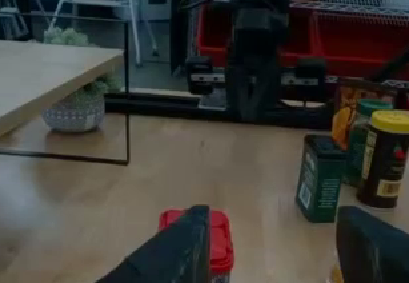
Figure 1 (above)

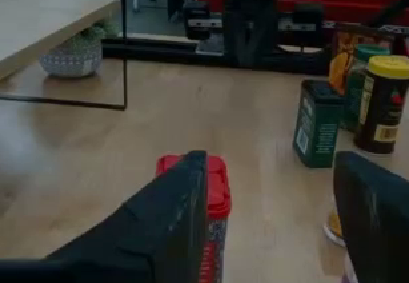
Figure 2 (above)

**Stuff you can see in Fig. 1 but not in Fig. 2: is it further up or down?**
Up

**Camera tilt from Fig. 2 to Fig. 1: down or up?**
Up

